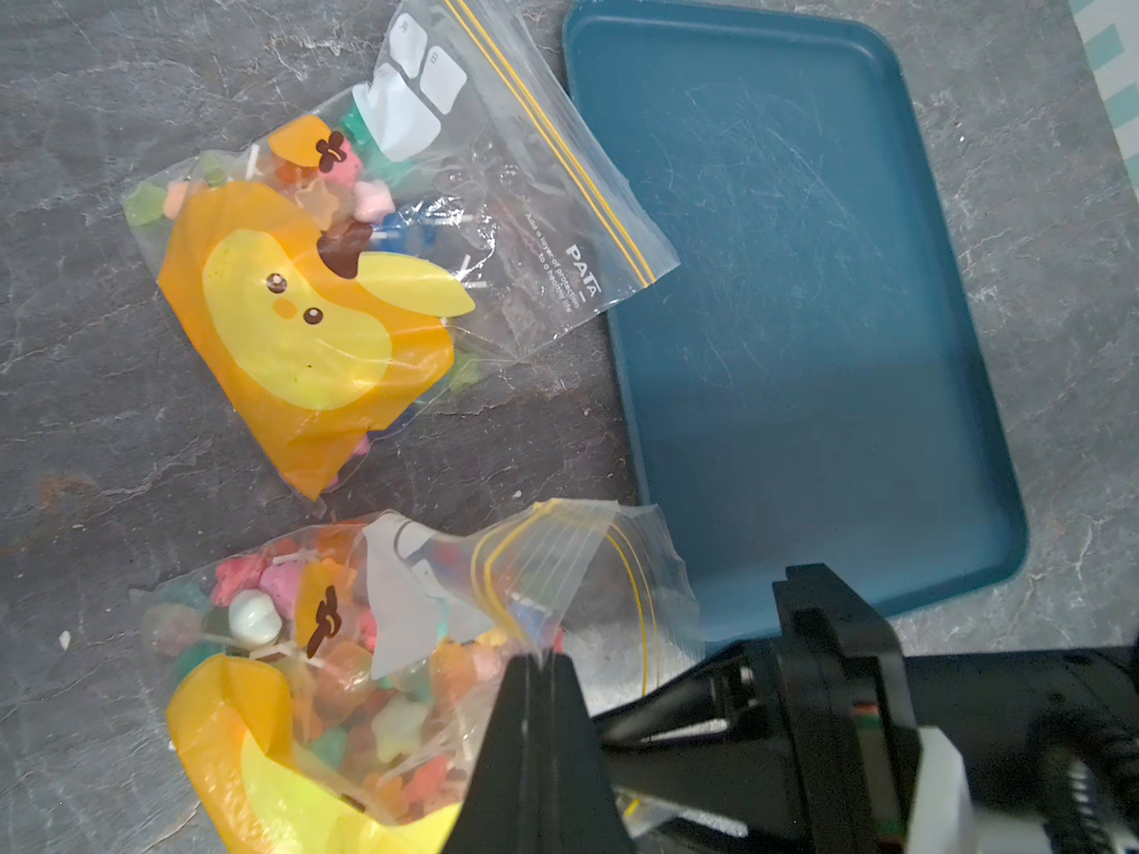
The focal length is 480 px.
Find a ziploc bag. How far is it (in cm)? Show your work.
Location: (426, 226)
Edge pixels: (203, 358), (575, 110)
Apparent size = √((575 − 203)² + (358 − 110)²) = 447 px
True size ≈ 19.8 cm
Distance from the camera = focal length × true size ÷ apparent size = 480 × 19.8 ÷ 447 = 21.3 cm
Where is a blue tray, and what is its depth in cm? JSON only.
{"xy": [820, 446], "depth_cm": 29.5}
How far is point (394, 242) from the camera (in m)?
0.21
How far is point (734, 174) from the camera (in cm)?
31.6
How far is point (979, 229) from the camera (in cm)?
36.9
